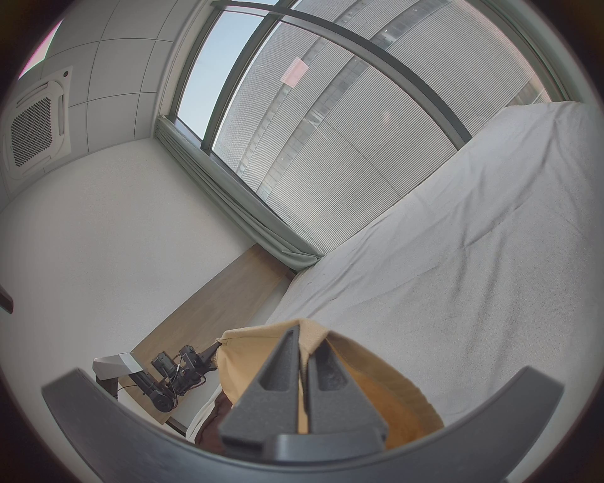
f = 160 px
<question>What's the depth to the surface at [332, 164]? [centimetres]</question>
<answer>108.7 centimetres or so.</answer>
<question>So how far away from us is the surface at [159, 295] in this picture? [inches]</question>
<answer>Somewhere near 31.8 inches.</answer>
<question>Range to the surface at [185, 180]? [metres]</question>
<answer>Maybe 1.430 metres.</answer>
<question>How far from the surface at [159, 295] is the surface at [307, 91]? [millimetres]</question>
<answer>Just about 1699 millimetres.</answer>
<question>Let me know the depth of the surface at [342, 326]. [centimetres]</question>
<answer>I'd say 43.3 centimetres.</answer>
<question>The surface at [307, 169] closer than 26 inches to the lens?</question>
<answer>No</answer>
